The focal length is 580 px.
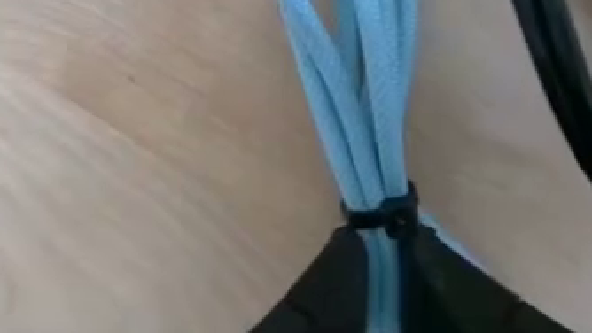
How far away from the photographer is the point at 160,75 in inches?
4.15

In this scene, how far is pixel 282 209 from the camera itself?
0.111 metres

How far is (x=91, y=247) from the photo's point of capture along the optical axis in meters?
0.114

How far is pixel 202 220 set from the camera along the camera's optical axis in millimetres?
112

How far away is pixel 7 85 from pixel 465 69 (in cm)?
8.4

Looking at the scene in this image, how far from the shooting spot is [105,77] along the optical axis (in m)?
0.106

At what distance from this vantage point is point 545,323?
67 mm

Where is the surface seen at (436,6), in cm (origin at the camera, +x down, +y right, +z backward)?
(-2.9, 2.5, -10.1)

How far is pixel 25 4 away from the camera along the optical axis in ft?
0.337

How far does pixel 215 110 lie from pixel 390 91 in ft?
0.108

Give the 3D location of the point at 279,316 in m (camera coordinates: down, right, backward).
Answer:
(0.018, -0.002, -0.070)

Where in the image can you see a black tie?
(383,213)

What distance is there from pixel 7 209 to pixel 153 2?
0.161ft

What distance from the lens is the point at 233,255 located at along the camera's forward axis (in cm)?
11.4

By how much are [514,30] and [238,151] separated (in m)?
0.056
